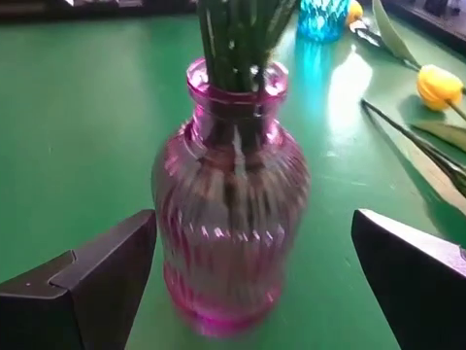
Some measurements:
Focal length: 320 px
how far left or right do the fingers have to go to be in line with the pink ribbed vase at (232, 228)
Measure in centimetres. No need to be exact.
left by 1 cm
